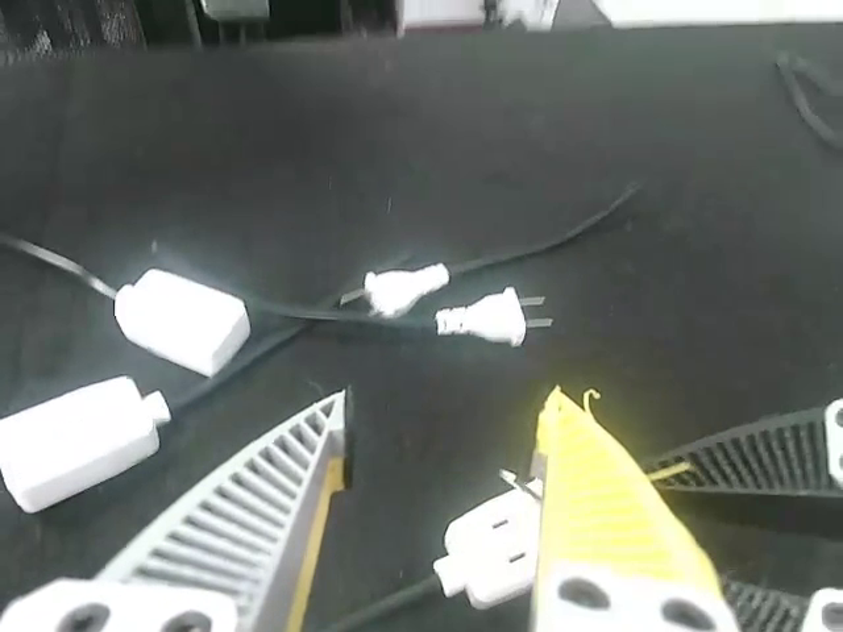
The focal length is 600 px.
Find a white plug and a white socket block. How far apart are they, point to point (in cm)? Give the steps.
White plug: at (393, 290), depth: about 27.4 cm
White socket block: at (189, 323), depth: about 24.6 cm
Gap across the image: about 8.4 cm
Depth gap = 27.4 - 24.6 = 2.8 cm
Total distance = sqrt(gap across the image^2 + depth gap^2) = sqrt(8.4^2 + 2.8^2) = 8.9 cm
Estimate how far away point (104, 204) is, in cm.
31.0
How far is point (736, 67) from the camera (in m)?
0.421
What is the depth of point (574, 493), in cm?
9.1
